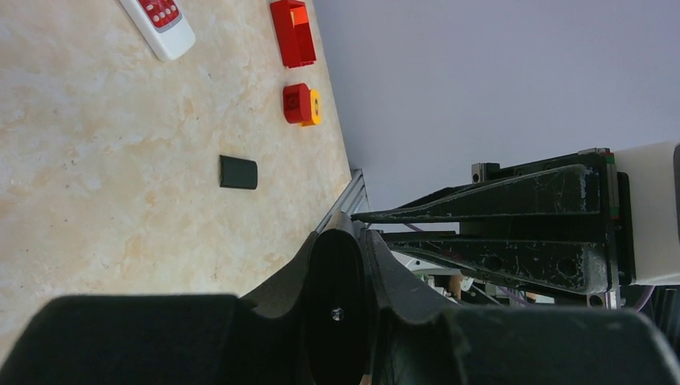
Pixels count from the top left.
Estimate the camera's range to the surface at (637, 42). 61.2 cm
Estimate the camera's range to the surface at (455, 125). 77.8 cm
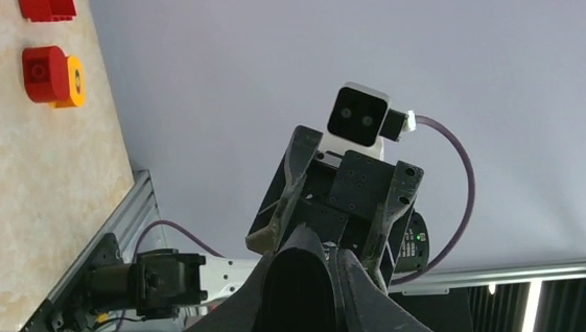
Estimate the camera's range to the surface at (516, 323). 393.2 cm
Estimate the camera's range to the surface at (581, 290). 277.7 cm
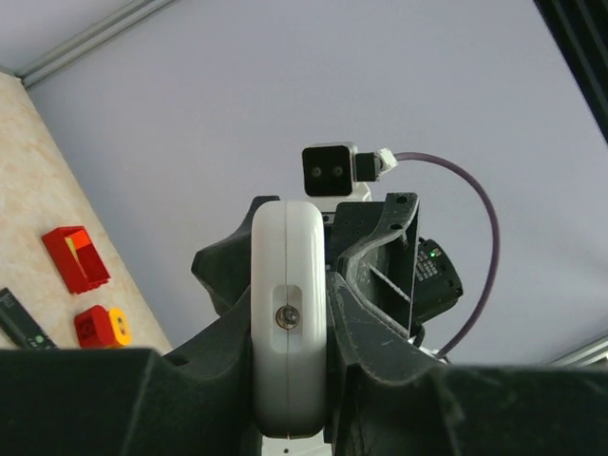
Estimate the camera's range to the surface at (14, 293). 50.3 cm
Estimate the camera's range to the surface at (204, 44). 80.8 cm
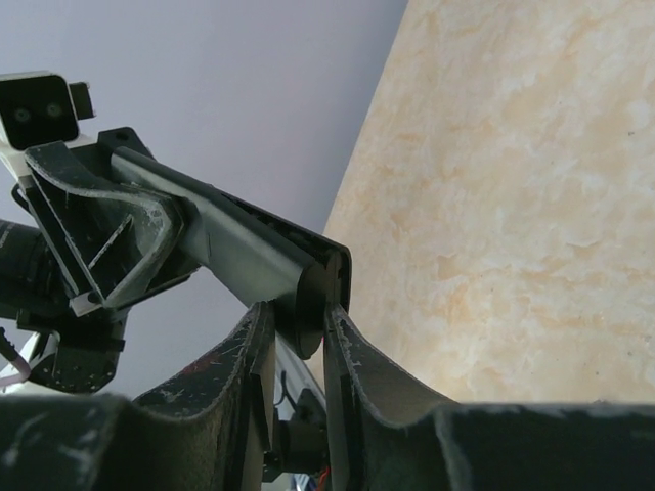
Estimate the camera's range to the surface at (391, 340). 52.8 cm
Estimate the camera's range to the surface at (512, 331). 38.4 cm
